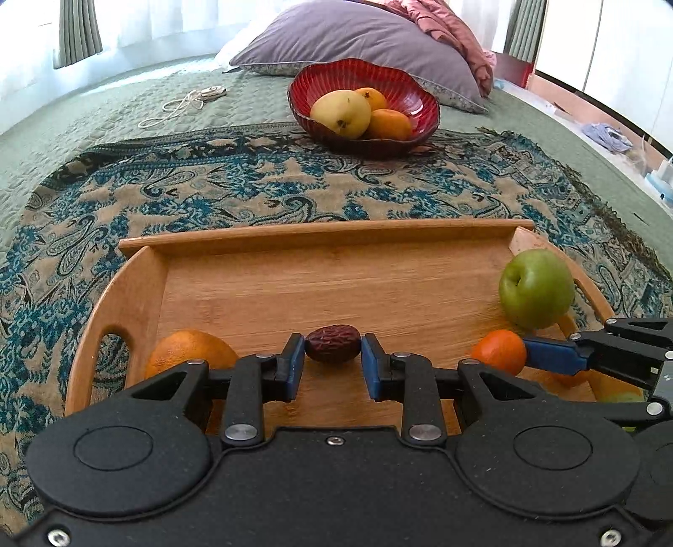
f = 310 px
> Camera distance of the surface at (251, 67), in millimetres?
I'd say 705 millimetres.
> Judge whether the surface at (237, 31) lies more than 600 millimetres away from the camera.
yes
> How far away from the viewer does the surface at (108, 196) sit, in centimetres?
It's 27.4 centimetres away.
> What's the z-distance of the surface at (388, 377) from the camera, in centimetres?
Roughly 9.8 centimetres from the viewpoint.
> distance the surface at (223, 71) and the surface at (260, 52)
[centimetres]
About 13.9 centimetres.
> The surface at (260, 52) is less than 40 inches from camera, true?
yes
